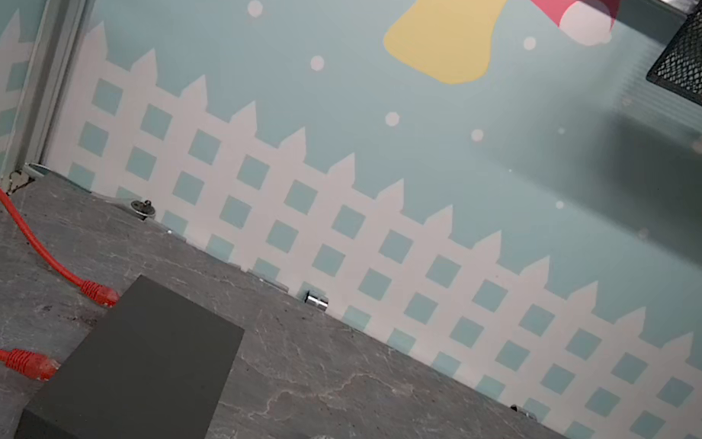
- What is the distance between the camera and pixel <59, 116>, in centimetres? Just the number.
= 52.5
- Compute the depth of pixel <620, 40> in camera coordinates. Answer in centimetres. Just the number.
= 53.5
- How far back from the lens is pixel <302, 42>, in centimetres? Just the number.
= 51.8
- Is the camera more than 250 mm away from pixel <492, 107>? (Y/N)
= Y.
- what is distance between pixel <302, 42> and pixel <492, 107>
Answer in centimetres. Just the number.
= 20.5
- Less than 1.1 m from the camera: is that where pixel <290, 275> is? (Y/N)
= Y.
